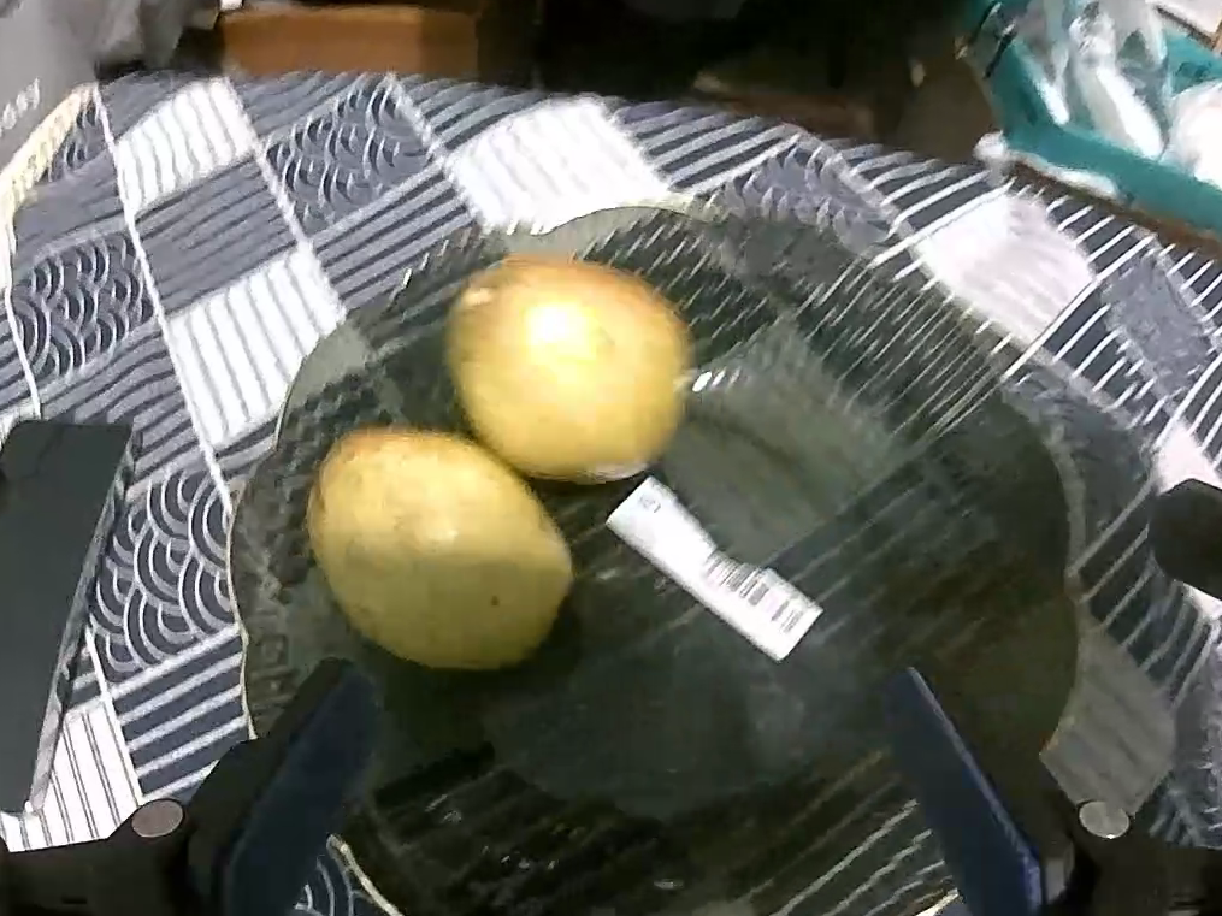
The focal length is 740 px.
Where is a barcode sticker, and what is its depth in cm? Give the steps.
Location: (713, 567)
Edges: (625, 501), (802, 639)
Size in the image = sqrt((802 - 625)^2 + (639 - 501)^2) = 224 px
Real size: about 7.5 cm
Distance from the camera = focal length * real size / size in the image = 740 * 7.5 / 224 = 24.8 cm
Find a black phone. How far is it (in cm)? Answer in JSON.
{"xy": [21, 615], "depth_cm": 19.8}
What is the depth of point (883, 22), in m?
0.547
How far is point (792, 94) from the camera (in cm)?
72.3
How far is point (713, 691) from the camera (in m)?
0.218
